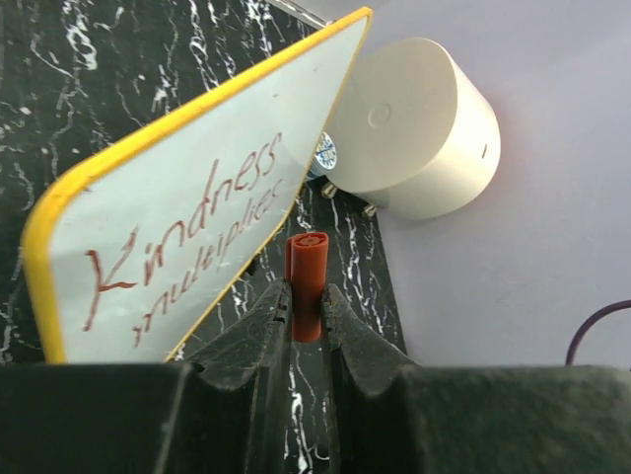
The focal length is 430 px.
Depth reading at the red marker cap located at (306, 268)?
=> 13.1cm
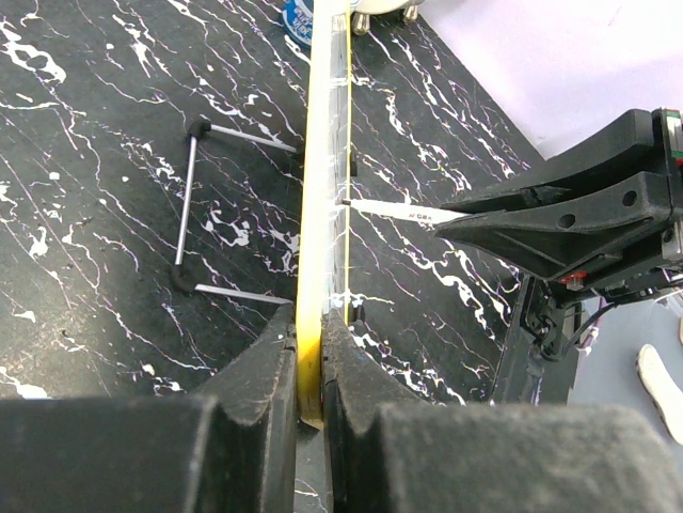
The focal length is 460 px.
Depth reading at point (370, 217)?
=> 49.4cm
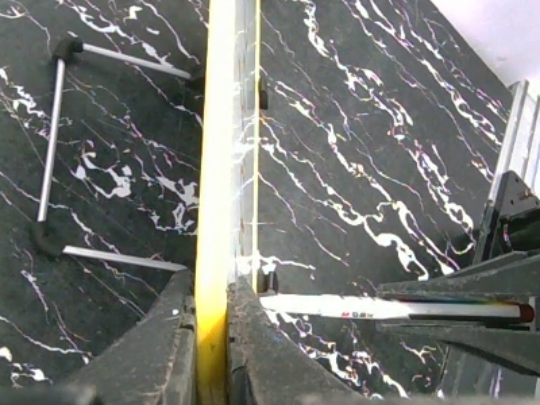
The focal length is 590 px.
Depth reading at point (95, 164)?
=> 38.5cm
